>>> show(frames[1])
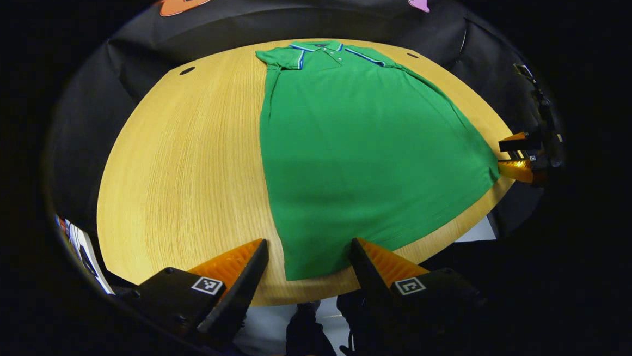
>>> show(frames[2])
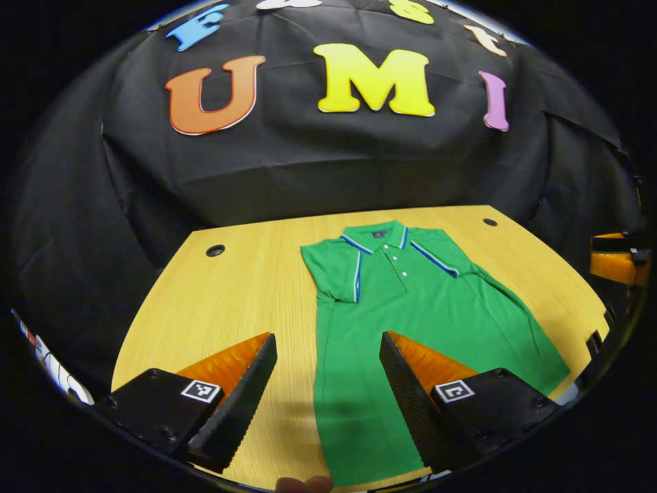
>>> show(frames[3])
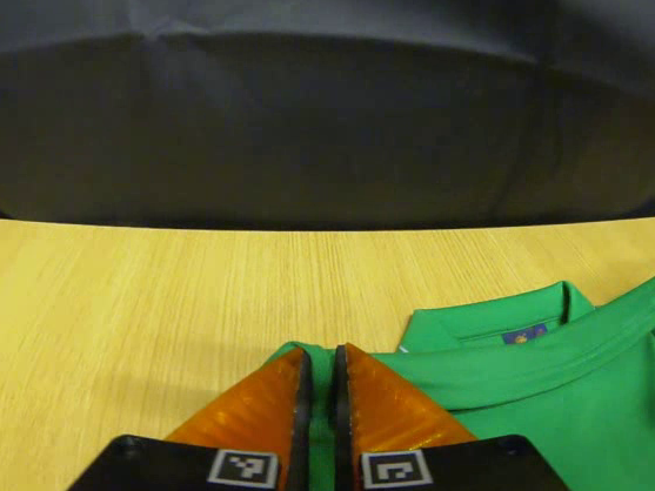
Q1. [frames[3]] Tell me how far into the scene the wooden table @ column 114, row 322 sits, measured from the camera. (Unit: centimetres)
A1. 21.1

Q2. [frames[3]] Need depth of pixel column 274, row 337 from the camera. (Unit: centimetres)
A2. 21.9

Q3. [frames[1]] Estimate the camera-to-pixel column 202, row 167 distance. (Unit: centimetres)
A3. 16.3

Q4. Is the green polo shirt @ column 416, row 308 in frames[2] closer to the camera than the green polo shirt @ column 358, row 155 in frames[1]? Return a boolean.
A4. false

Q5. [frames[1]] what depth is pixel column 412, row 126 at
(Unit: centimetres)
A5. 20.0

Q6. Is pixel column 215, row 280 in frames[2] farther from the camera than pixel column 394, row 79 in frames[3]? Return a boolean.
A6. true

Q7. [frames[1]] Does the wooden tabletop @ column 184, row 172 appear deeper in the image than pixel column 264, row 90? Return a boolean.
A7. false

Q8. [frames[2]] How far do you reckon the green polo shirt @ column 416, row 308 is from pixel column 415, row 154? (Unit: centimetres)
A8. 49.9

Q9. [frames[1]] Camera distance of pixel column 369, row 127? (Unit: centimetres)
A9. 19.4

